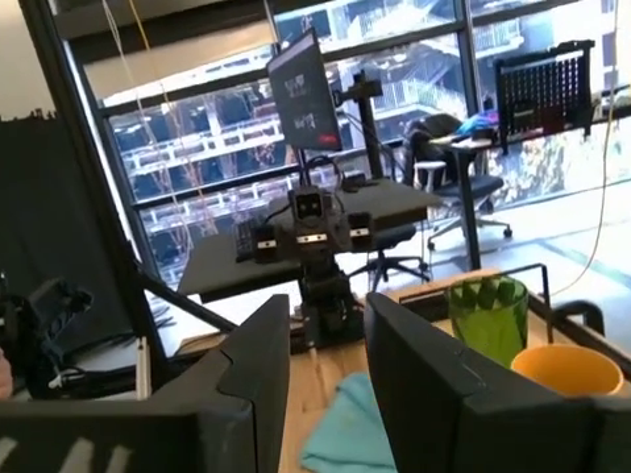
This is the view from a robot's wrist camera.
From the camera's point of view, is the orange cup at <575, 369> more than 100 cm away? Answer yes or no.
no

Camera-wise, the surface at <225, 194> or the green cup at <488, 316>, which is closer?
green cup at <488, 316>

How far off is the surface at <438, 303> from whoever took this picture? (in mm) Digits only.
917

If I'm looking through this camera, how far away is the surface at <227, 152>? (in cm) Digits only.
404.9

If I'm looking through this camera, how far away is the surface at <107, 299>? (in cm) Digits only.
325.5

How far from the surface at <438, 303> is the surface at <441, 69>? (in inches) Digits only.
145.3

